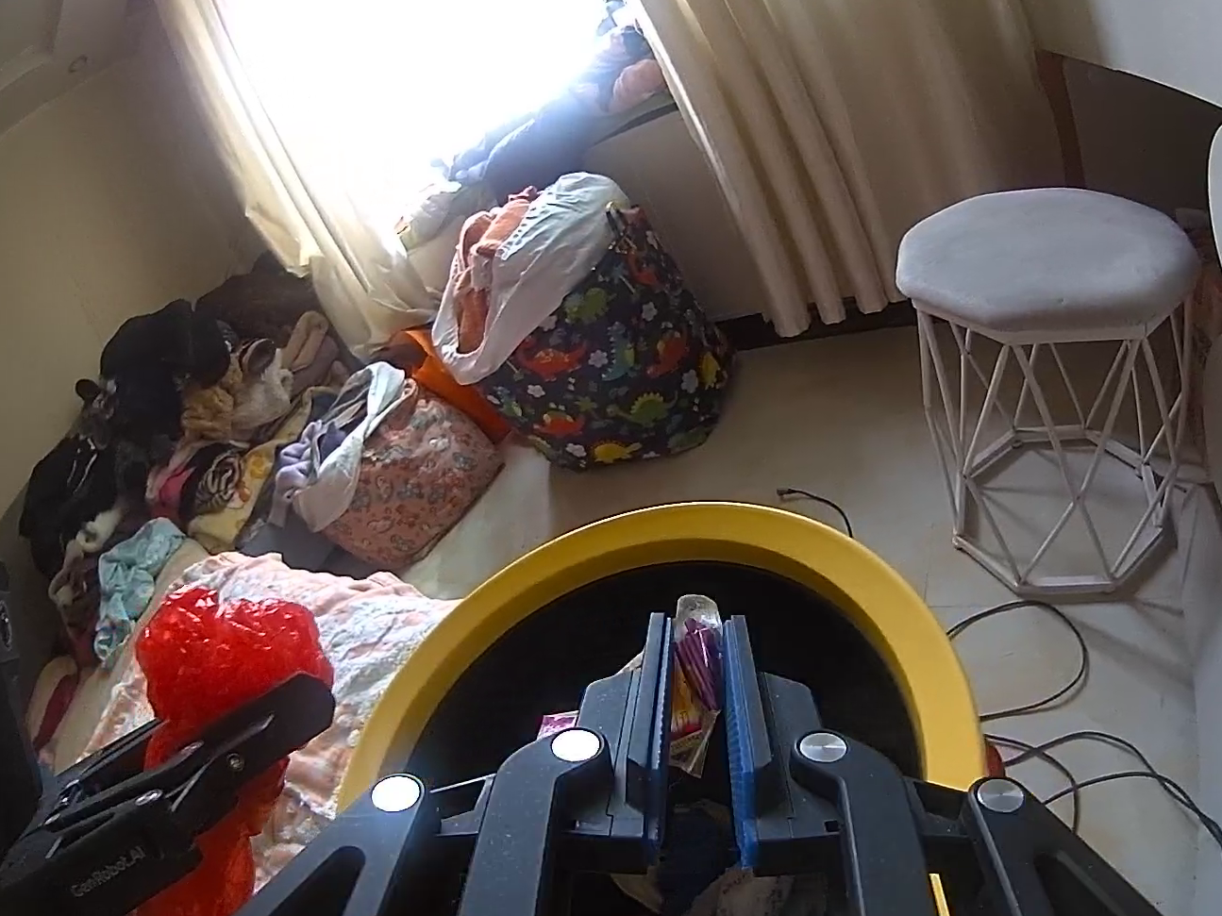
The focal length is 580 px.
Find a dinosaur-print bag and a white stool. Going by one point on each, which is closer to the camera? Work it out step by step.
Dinosaur-print bag: pixel (625, 372), depth ≈ 112.6 cm
White stool: pixel (1033, 274), depth ≈ 45.3 cm
Comparison: 45.3 < 112.6
Closer: white stool
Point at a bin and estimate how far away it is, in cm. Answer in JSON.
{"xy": [561, 619], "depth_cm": 29.1}
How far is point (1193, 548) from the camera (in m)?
0.500
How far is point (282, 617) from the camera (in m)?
0.148
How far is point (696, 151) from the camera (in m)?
1.093
